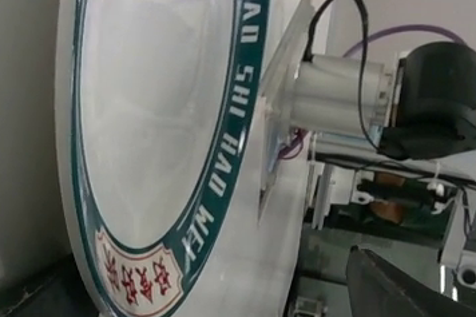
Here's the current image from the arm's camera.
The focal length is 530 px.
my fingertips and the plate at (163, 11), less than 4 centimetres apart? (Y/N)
N

